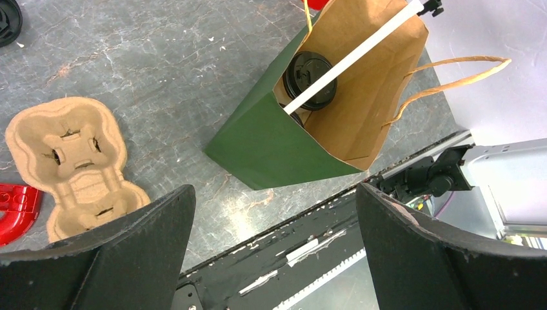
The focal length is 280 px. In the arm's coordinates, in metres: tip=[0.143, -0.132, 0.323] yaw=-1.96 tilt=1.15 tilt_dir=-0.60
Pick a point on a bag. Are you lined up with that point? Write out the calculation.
Bag: pixel (274, 154)
Where the gripper would land if lowered straight down: (191, 209)
Gap right in the image ≈ 0.060 m
Gap up in the image ≈ 0.053 m
Image right, in the arm's axes = (cos(yaw), sin(yaw)) = (cos(-1.96), sin(-1.96)) = (-0.379, -0.925)
Image up, in the arm's axes = (-sin(yaw), cos(yaw)) = (0.925, -0.379)
Move = gap right · image right + gap up · image up = 0.060 · (-0.379, -0.925) + 0.053 · (0.925, -0.379) = (0.026, -0.076) m
Target = tip + move = (0.143, -0.132) + (0.026, -0.076) = (0.169, -0.208) m
Length of the move = √(0.026² + (-0.076)²) = 0.080 m
Lined up (within 0.02 m)? 0.080 ≥ 0.02, so no
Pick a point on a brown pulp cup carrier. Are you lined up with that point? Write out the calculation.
Brown pulp cup carrier: pixel (63, 135)
Where the gripper would land if lowered straight down: (191, 209)
Gap right in the image ≈ -0.168 m
Gap up in the image ≈ 0.090 m
Image right, in the arm's axes = (cos(yaw), sin(yaw)) = (cos(-1.96), sin(-1.96)) = (-0.379, -0.925)
Image up, in the arm's axes = (-sin(yaw), cos(yaw)) = (0.925, -0.379)
Move = gap right · image right + gap up · image up = -0.168 · (-0.379, -0.925) + 0.090 · (0.925, -0.379) = (0.147, 0.121) m
Target = tip + move = (0.143, -0.132) + (0.147, 0.121) = (0.290, -0.011) m
Length of the move = √(0.147² + 0.121²) = 0.190 m
Lined up (within 0.02 m)? 0.190 ≥ 0.02, so no
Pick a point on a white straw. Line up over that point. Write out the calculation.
White straw: pixel (382, 35)
Where the gripper would land if lowered straight down: (191, 209)
Gap right in the image ≈ 0.169 m
Gap up in the image ≈ 0.189 m
Image right, in the arm's axes = (cos(yaw), sin(yaw)) = (cos(-1.96), sin(-1.96)) = (-0.379, -0.925)
Image up, in the arm's axes = (-sin(yaw), cos(yaw)) = (0.925, -0.379)
Move = gap right · image right + gap up · image up = 0.169 · (-0.379, -0.925) + 0.189 · (0.925, -0.379) = (0.111, -0.228) m
Target = tip + move = (0.143, -0.132) + (0.111, -0.228) = (0.254, -0.360) m
Length of the move = √(0.111² + (-0.228)²) = 0.254 m
Lined up before moving (within 0.02 m)? 0.254 ≥ 0.02, so no
